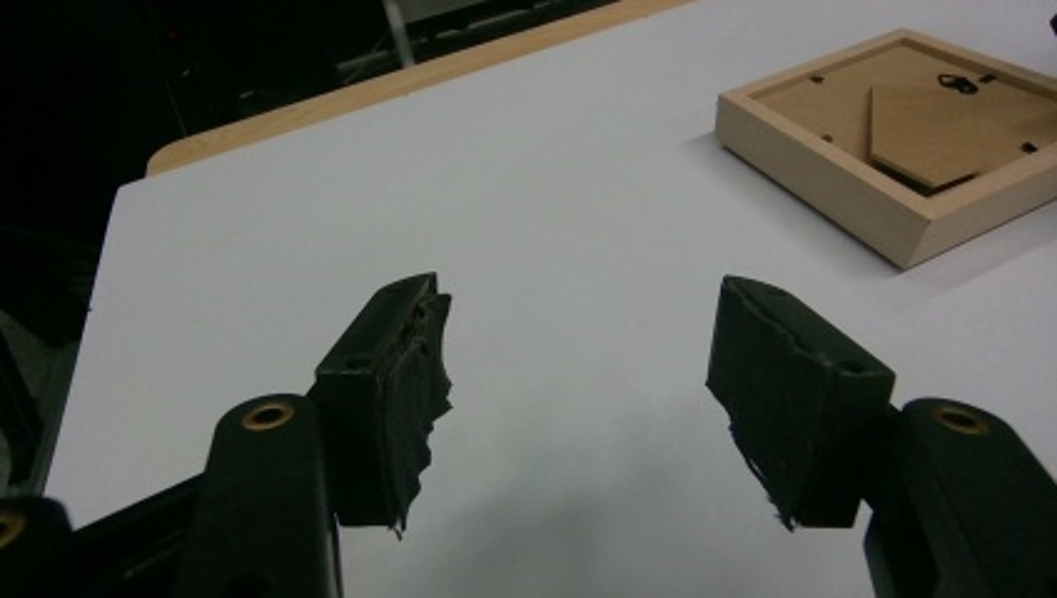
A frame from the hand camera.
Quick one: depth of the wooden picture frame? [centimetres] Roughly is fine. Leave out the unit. 21
